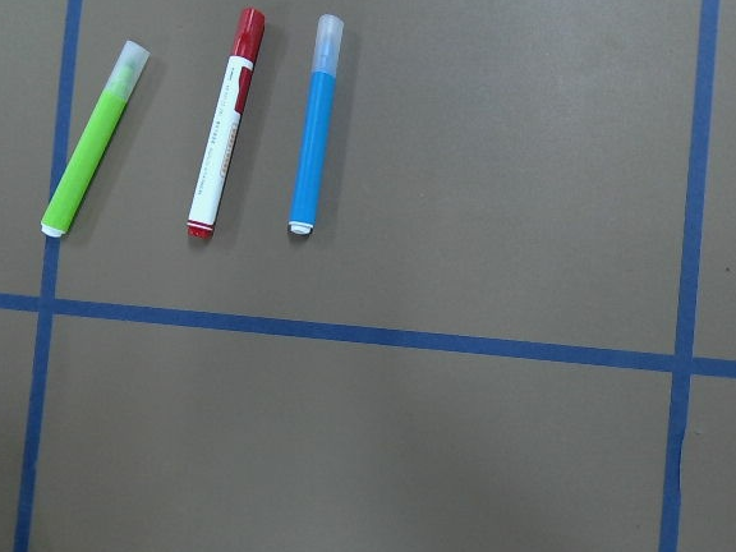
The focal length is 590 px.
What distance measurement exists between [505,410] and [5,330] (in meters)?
0.323

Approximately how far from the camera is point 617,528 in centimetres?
33.7

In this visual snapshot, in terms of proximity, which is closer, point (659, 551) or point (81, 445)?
point (659, 551)

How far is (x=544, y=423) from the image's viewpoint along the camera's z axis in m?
0.345

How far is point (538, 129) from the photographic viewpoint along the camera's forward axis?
0.353 m

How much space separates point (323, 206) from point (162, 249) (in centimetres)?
10.7

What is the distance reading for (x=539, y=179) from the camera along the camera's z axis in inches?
13.86

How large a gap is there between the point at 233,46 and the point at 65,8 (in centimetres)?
12.4

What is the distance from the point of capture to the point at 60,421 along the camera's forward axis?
0.379 meters

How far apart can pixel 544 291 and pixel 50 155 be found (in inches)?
12.92

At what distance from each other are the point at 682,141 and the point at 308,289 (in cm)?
23.9

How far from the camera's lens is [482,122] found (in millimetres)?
358

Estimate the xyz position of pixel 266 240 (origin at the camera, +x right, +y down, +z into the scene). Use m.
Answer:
(-0.063, -0.022, 0.370)

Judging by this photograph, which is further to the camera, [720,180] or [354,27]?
[354,27]

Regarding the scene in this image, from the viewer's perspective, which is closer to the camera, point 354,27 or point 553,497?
point 553,497

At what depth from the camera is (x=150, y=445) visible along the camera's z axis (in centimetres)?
37.2

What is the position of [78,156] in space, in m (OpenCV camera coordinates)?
(-0.183, -0.075, 0.375)

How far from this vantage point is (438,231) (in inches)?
14.07

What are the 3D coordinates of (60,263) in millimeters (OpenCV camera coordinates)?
(-199, -8, 385)

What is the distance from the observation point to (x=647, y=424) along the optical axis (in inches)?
13.31

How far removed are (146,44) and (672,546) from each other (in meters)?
0.445
